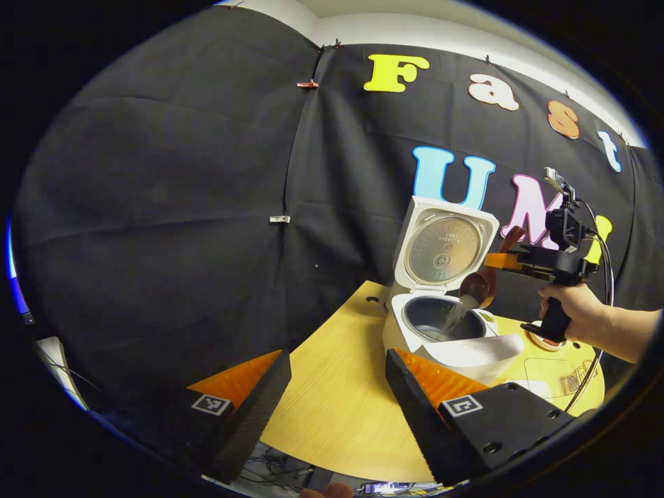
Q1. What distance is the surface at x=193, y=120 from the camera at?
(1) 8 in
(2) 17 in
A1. 2

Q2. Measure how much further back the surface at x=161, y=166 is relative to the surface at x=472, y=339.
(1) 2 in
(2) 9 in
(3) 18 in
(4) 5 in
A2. 4

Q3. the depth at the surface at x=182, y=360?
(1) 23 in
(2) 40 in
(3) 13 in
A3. 1

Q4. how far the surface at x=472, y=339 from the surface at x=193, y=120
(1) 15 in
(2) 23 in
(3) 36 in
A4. 3

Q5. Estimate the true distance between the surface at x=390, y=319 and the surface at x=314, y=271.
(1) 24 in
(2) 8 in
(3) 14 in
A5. 1

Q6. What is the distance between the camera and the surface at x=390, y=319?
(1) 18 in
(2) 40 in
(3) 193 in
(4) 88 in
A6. 1

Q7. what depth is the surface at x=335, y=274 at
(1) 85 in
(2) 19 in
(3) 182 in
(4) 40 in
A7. 4

